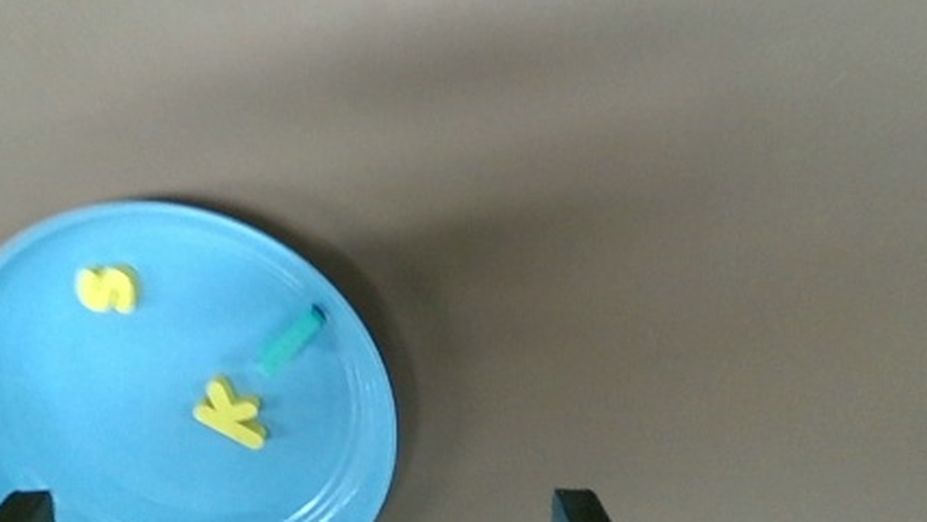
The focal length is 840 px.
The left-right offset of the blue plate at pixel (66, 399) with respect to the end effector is 12.3cm left.
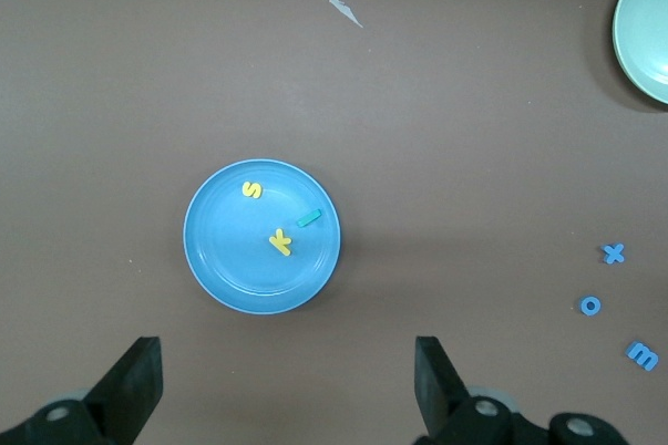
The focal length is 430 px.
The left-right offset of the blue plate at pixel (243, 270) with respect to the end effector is 8.6cm left.
